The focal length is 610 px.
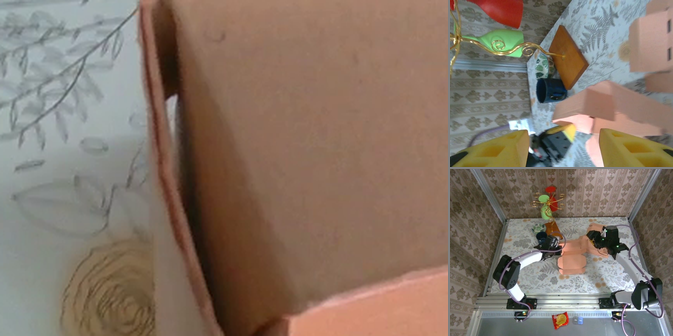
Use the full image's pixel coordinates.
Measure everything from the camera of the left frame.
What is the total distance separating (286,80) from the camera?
0.060 m

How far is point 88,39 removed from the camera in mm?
180

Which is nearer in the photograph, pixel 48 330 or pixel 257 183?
pixel 257 183

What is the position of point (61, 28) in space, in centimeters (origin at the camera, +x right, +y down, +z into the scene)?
(-4.8, -4.1, 17.8)

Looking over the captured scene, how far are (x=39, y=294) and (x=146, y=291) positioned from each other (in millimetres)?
29

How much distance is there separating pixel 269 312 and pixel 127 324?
0.389 feet

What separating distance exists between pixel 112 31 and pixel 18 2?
1.10 inches

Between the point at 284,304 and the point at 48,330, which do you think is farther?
the point at 48,330

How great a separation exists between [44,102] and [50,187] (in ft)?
0.081

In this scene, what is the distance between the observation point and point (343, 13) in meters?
0.066

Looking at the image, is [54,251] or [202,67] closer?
[202,67]

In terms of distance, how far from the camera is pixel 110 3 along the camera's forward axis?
0.608 feet

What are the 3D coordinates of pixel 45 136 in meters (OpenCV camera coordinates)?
(-0.050, -0.009, 0.169)

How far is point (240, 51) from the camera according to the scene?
2.43 inches

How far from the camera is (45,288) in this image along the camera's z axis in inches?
6.25

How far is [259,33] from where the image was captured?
63 millimetres

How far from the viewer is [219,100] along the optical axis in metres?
0.059
